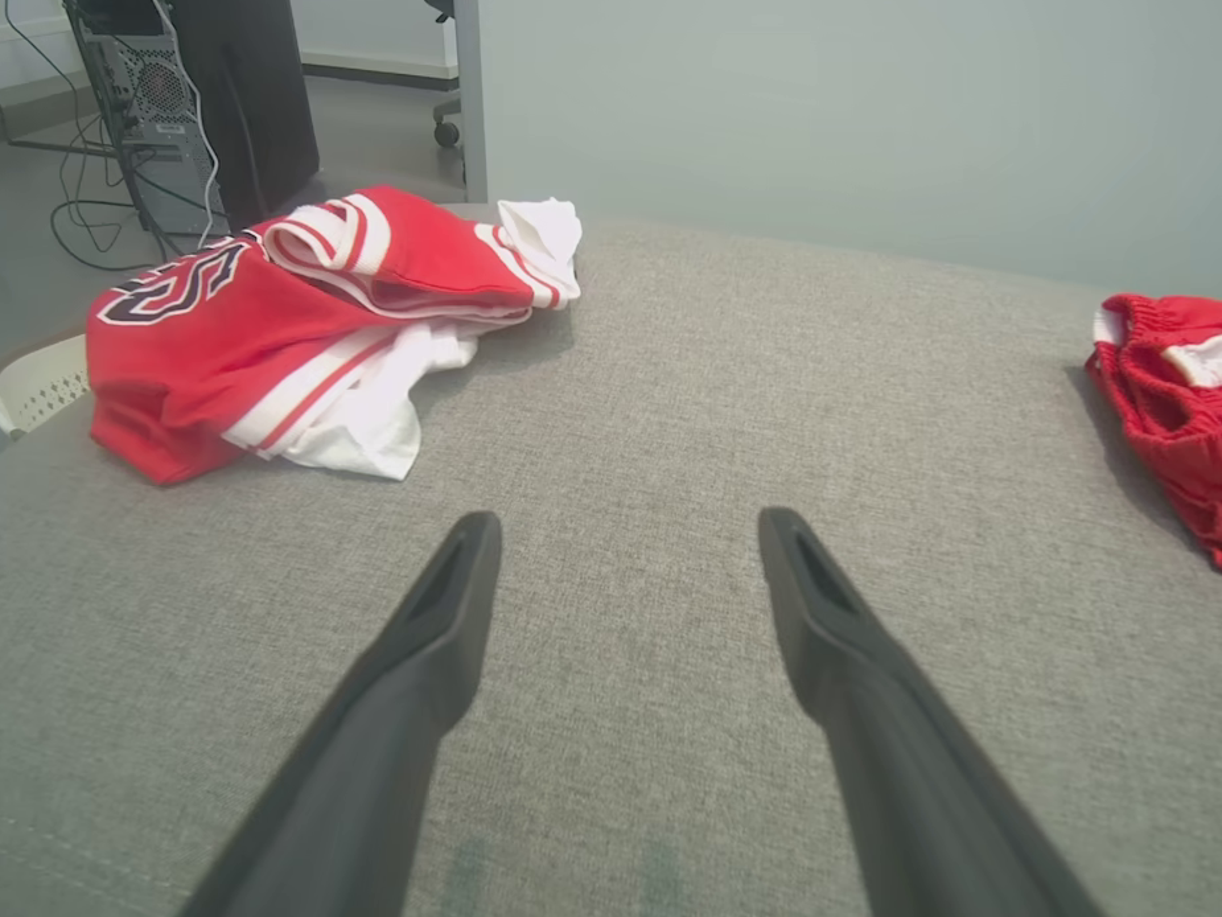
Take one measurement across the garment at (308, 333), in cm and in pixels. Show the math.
Real span ~ 15.5 cm
Edges: (87, 339), (486, 330)
Apparent span = sqrt((486 - 87)**2 + (339 - 330)**2) = 399 px
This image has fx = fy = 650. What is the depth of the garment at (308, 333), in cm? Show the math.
Distance from the camera = focal length * real span / apparent span = 650 * 15.5 / 399 = 25.3 cm
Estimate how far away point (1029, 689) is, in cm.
18.9
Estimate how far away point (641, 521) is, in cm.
22.7
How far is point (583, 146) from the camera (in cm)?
72.1
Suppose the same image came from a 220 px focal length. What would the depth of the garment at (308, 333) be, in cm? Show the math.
Distance from the camera = focal length * real span / apparent span = 220 * 15.5 / 399 = 8.5 cm
